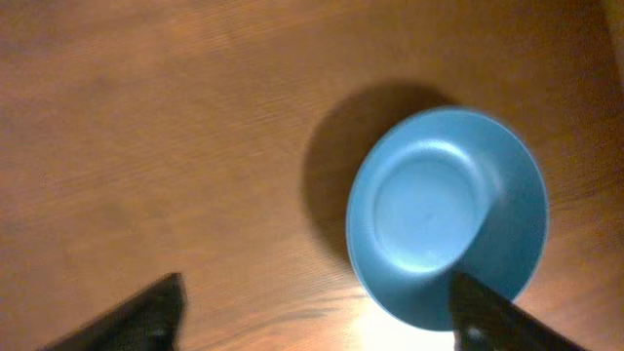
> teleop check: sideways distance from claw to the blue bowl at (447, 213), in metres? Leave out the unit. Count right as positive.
+0.143
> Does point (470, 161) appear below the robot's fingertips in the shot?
no
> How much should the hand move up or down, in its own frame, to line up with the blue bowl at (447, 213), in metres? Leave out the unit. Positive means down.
+0.102
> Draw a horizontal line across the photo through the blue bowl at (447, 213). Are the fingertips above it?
no
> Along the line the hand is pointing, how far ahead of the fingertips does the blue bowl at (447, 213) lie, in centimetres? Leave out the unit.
21.2
